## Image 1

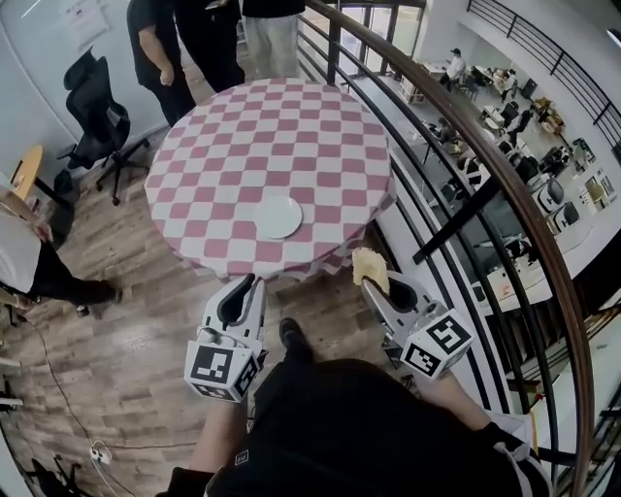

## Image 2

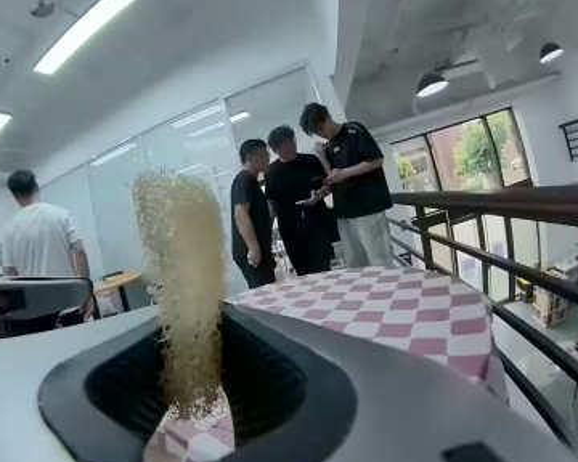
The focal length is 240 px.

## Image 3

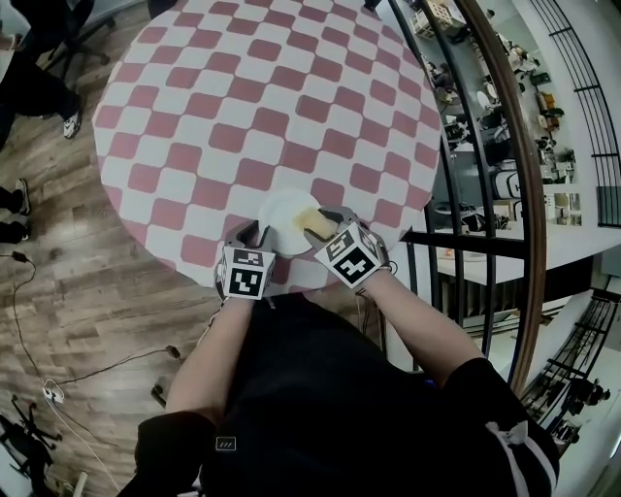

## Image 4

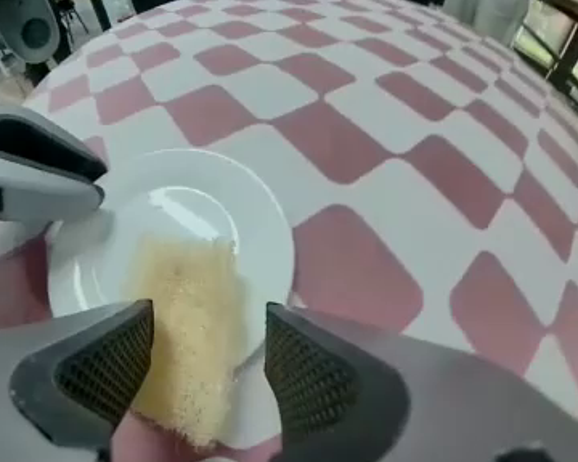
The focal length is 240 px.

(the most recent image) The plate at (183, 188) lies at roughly 0.15 m from the camera.
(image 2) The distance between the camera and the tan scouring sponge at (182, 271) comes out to 0.09 m.
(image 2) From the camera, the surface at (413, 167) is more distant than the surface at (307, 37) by 2.95 m.
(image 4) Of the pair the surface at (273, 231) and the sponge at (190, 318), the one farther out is the surface at (273, 231).
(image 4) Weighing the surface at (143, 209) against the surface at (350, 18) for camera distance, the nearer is the surface at (143, 209).
